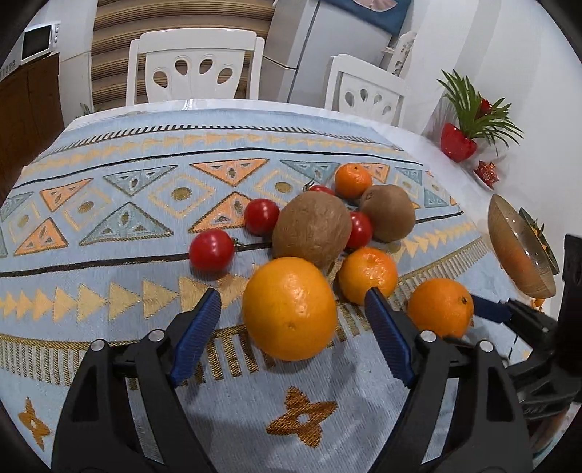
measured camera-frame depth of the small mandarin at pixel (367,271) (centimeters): 14
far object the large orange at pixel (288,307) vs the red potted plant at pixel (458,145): red potted plant
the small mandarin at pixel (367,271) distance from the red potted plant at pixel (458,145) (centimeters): 77
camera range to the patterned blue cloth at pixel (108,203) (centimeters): 15
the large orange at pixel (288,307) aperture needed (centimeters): 5
